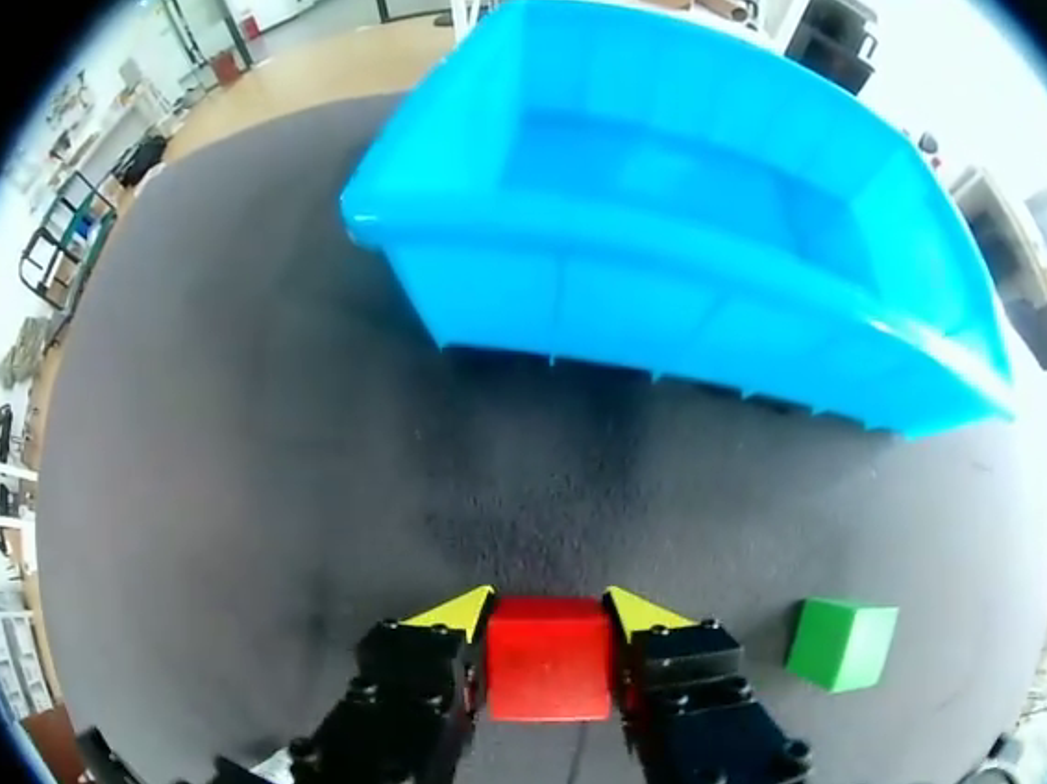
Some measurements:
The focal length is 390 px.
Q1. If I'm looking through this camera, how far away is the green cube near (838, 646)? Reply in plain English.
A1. Maybe 3.5 inches.

